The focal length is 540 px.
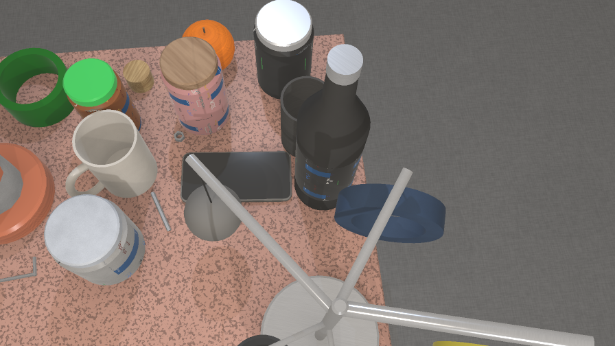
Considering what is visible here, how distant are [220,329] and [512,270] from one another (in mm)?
1157

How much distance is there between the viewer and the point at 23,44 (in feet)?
5.865

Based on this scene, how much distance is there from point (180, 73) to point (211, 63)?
37mm

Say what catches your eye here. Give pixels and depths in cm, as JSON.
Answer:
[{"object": "mug", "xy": [108, 146], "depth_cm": 71.1}, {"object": "jar", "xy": [94, 239], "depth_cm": 58.3}]

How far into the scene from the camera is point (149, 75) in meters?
0.756

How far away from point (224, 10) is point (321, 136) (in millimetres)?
1465

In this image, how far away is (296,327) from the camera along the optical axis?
2.131 feet

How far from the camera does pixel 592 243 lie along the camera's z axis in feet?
5.295

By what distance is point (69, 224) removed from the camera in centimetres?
58.8

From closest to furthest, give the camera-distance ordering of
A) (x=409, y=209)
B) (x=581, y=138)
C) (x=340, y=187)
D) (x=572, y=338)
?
(x=572, y=338) < (x=409, y=209) < (x=340, y=187) < (x=581, y=138)

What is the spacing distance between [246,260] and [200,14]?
1370 millimetres

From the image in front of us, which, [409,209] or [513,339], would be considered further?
[409,209]

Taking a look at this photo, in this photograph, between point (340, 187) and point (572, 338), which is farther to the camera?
point (340, 187)

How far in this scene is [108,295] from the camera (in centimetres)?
66.9

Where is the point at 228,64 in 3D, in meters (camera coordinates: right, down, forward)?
(-0.112, -0.153, 0.767)

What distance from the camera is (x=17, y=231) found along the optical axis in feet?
2.185

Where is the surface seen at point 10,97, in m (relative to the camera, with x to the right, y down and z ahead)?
(-0.406, -0.103, 0.743)

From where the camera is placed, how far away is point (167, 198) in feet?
2.351
